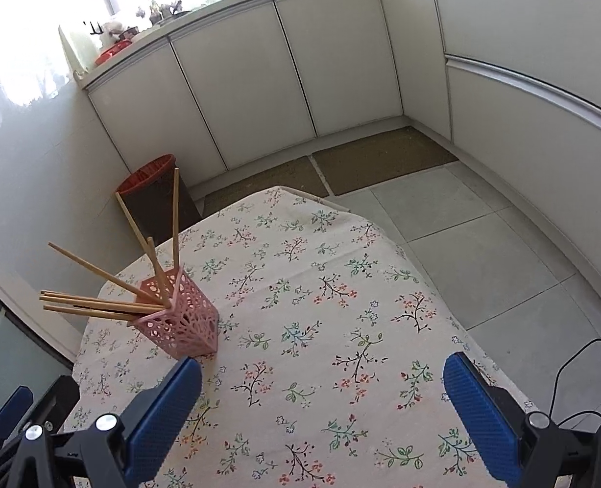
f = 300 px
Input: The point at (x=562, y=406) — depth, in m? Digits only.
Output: 0.328
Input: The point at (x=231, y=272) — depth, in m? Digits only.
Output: 0.469
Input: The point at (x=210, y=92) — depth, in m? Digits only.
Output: 1.029
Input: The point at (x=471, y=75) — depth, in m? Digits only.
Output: 0.636
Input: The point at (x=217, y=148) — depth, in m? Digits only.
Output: 1.183
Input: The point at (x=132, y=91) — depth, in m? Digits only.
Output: 0.944
